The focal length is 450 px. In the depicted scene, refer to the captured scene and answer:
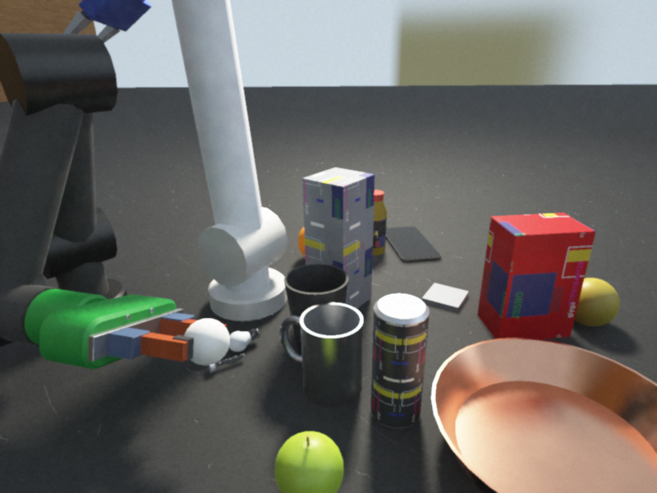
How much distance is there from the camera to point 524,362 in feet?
1.713

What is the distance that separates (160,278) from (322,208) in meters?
0.349

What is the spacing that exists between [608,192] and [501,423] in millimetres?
980

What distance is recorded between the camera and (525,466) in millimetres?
414

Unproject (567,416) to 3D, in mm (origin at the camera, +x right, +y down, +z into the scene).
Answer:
(252, 178, 470)

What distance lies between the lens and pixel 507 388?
1.672 feet

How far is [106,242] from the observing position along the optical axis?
0.622 m

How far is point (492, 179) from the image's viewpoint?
1327mm

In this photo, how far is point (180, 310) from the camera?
0.499 meters

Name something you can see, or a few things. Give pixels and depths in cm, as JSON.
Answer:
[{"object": "phone", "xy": [411, 245], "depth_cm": 87.2}, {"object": "bolt", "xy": [223, 362], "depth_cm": 55.1}, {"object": "box", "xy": [534, 275], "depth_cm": 55.8}, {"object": "tile", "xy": [445, 297], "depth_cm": 69.0}]

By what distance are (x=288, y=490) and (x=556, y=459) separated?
0.831ft

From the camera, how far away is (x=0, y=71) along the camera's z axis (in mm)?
461

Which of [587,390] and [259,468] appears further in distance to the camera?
[587,390]

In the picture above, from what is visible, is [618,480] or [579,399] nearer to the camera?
[618,480]

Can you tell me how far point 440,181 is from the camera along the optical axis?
1310mm

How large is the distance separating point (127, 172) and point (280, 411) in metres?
1.234

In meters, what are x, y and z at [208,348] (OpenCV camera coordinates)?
(-0.109, 0.092, 0.403)

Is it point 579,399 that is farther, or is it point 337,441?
point 579,399
